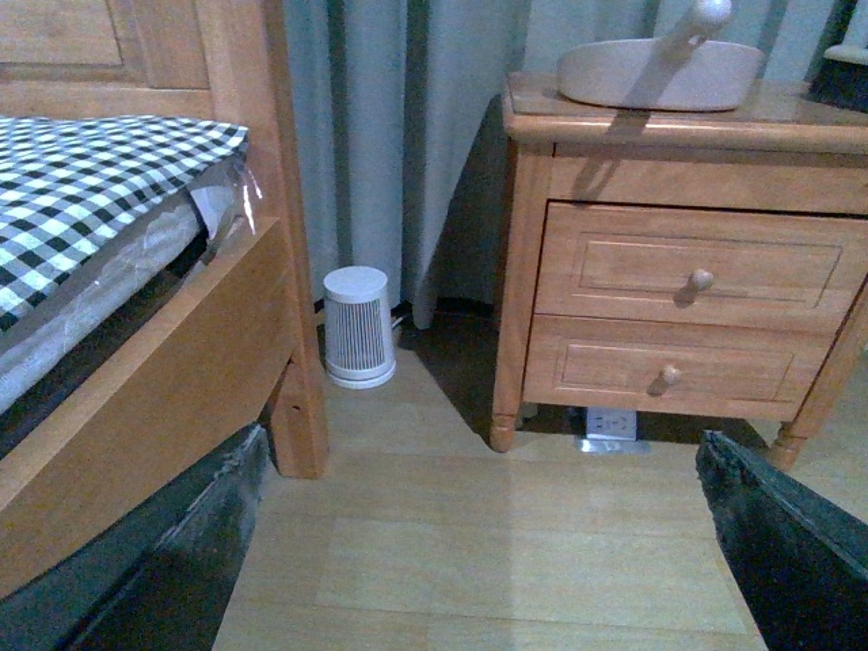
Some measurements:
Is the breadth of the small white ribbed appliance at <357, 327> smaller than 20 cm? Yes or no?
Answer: yes
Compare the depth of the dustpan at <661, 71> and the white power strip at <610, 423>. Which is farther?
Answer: I think the white power strip.
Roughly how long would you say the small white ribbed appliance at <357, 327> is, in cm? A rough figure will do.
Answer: It's 22 cm long.
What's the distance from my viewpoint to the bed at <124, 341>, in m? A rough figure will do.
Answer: 0.35 m.
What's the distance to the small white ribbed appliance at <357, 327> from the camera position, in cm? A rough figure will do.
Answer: 91 cm, roughly.
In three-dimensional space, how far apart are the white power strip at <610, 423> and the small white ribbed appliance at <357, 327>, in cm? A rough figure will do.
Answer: Estimated: 45 cm.
